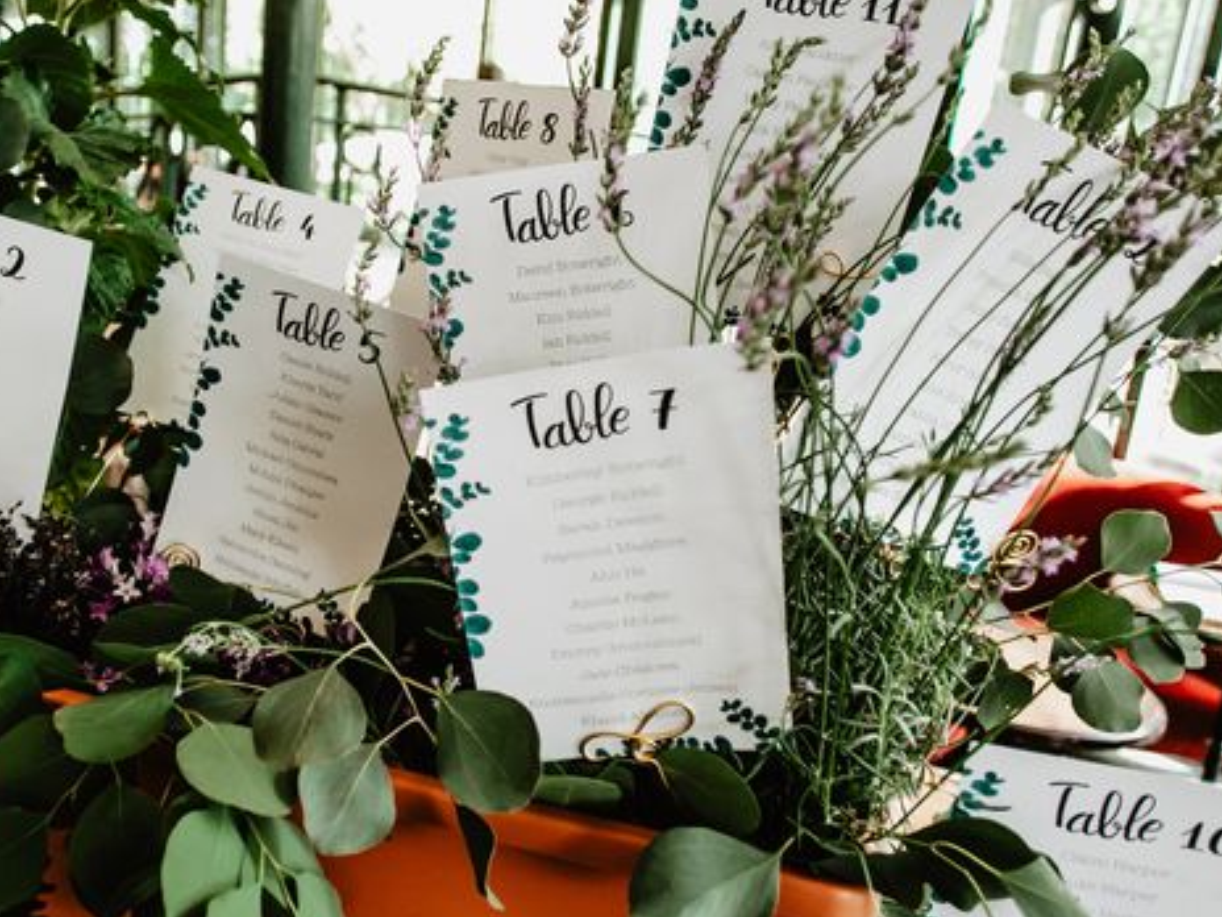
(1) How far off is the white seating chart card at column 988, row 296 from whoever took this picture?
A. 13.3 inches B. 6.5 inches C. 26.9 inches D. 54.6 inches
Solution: C
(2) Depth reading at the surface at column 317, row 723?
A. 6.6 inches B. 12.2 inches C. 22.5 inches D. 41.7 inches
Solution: C
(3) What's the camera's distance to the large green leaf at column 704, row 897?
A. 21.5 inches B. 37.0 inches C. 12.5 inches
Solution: A
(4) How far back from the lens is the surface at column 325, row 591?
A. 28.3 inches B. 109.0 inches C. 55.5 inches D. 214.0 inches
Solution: A
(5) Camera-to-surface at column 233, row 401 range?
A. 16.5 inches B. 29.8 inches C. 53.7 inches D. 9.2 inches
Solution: B
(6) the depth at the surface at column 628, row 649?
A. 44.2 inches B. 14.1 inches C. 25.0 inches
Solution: C
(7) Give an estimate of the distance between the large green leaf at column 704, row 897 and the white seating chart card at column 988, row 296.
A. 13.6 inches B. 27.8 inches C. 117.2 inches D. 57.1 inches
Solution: A
